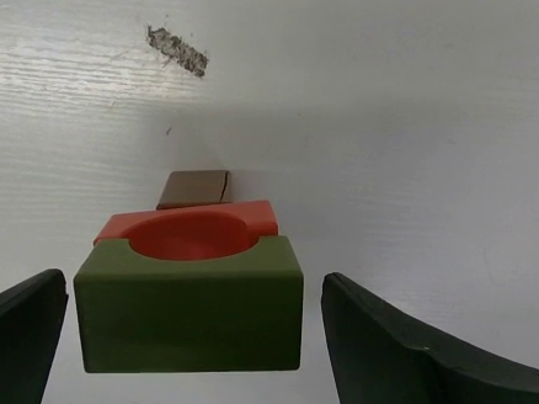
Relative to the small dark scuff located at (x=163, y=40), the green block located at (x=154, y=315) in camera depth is closer.
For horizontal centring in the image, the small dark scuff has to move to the right.
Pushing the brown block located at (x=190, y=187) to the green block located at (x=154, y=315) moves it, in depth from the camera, closer
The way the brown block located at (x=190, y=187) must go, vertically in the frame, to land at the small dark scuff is up.
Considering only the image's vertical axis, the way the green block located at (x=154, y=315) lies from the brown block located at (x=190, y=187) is down.
